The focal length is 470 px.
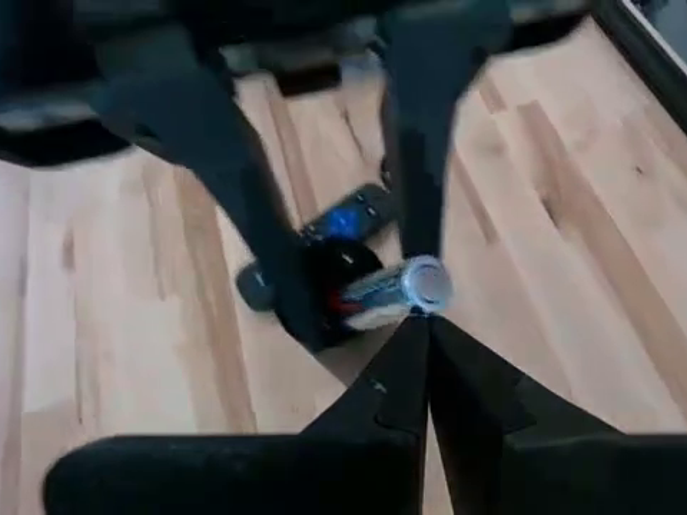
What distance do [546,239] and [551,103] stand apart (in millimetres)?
139

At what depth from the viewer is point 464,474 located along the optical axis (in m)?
0.075

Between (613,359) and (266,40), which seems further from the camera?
(613,359)

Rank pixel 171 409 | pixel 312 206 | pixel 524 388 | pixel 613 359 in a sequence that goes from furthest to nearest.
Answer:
pixel 312 206
pixel 171 409
pixel 613 359
pixel 524 388

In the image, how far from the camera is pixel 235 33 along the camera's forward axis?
4.65 inches

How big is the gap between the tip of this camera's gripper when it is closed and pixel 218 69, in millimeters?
80

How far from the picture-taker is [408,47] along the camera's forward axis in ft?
0.379

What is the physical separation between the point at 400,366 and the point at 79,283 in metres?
0.415

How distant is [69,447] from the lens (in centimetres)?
35.6

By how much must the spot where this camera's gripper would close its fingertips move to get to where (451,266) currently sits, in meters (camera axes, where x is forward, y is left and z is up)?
(0.248, -0.064, 0.011)

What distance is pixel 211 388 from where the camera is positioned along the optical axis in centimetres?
35.3

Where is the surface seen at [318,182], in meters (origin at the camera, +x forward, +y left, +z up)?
(0.415, 0.021, 0.067)

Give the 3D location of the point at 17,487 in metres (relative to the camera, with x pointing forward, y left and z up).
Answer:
(0.351, 0.232, -0.165)

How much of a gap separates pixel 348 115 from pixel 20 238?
1.067 feet

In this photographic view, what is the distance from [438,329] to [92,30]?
98 mm

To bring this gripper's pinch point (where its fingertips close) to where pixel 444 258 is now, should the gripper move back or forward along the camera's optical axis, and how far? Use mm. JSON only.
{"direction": "forward", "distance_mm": 253}

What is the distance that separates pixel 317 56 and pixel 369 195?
0.247 m

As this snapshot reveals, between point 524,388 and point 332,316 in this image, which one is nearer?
point 524,388

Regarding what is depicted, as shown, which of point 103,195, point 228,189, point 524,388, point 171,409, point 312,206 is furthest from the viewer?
point 103,195

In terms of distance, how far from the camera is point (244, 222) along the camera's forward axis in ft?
0.362

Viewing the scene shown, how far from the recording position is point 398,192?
0.125 meters

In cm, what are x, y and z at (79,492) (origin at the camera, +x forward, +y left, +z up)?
(3.7, 2.0, -1.8)

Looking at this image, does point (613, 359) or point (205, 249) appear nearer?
point (613, 359)

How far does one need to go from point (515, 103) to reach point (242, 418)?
0.351 meters

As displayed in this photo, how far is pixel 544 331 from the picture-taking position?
0.320 m

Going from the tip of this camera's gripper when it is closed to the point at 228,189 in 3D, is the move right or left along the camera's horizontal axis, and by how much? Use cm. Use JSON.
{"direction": "left", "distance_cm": 4.6}

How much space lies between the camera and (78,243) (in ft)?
1.434
